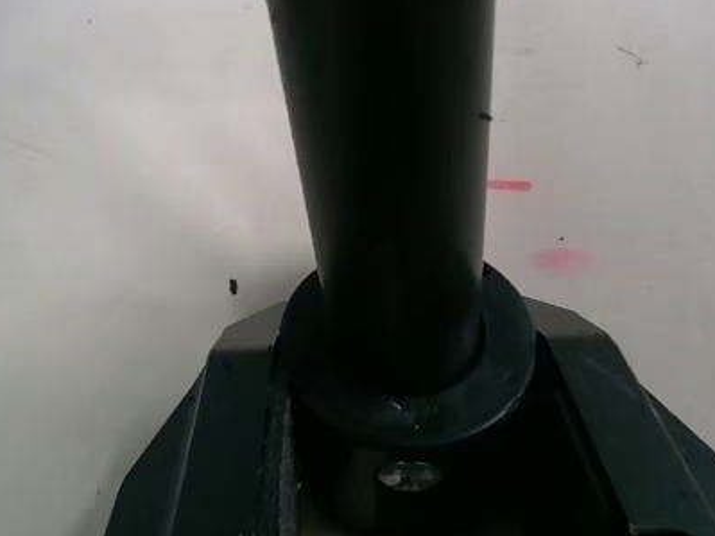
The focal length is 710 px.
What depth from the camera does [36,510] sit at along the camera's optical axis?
0.306ft

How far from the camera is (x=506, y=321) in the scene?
0.250 feet

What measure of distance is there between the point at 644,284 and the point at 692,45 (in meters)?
0.069

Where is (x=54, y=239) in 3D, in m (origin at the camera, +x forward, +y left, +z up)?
(0.126, 0.055, 0.005)

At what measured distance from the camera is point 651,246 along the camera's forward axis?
0.387 ft

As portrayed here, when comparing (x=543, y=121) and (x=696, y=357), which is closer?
(x=696, y=357)

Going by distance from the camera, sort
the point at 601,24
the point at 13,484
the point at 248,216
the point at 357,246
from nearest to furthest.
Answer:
the point at 357,246 → the point at 13,484 → the point at 248,216 → the point at 601,24

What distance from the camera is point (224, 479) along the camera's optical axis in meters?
0.061

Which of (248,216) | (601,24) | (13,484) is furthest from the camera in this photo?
(601,24)

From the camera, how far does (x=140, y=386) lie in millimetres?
105

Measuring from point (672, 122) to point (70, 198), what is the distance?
11.7 centimetres

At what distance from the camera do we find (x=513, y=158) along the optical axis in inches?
5.27

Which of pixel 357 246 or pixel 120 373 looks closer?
pixel 357 246

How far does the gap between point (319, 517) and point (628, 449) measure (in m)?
0.042

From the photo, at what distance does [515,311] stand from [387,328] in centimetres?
1.7

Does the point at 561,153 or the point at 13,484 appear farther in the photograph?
the point at 561,153

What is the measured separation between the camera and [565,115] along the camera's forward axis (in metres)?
0.141

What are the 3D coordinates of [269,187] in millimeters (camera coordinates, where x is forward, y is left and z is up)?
(130, 16, 15)

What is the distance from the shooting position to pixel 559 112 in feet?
0.466

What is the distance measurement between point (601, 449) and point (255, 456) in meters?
0.030

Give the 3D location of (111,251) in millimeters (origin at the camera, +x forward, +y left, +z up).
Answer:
(123, 43, 3)

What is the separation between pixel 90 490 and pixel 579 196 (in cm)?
9.2

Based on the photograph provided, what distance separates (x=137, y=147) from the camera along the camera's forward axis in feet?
0.464
